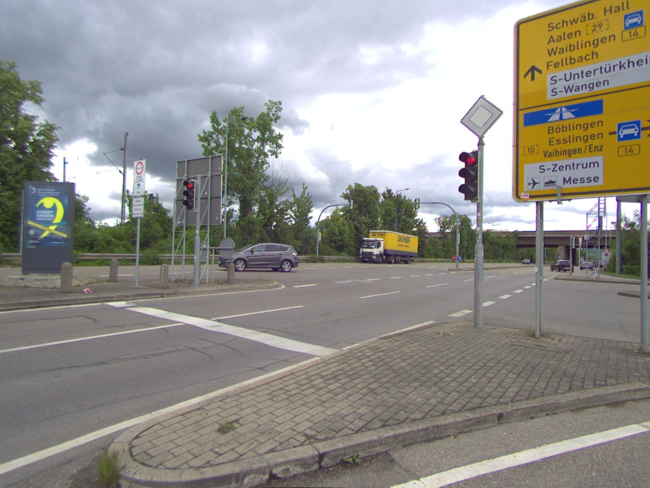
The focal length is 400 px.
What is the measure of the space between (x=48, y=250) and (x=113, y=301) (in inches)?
160

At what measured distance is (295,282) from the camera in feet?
51.0

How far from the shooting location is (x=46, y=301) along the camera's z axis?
27.9 ft

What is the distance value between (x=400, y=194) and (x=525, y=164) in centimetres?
6045

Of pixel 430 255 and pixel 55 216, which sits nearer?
pixel 55 216

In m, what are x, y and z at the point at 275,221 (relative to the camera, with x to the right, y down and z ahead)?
(-4.95, -2.10, 39.45)

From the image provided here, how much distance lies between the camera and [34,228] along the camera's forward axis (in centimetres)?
1128

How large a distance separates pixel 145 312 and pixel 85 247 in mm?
18478

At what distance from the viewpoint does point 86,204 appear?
4199cm

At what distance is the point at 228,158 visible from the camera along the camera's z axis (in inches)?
1358

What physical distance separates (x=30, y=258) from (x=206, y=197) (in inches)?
218

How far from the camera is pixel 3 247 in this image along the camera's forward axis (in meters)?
19.8

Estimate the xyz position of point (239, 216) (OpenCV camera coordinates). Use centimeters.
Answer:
(-808, -251, 3750)

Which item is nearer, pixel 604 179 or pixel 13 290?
pixel 604 179

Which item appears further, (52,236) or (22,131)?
(22,131)

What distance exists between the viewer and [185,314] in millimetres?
7846

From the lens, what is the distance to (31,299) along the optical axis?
8.27m

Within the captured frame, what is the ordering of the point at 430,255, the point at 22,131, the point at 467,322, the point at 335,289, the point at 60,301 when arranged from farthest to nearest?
the point at 430,255 > the point at 22,131 > the point at 335,289 > the point at 60,301 > the point at 467,322

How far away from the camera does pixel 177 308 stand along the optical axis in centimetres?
856

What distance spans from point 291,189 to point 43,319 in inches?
1544

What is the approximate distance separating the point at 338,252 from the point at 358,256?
2888mm

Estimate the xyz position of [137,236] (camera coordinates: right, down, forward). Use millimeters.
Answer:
(-12331, -513, 25718)

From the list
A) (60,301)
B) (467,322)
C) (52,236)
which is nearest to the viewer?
(467,322)
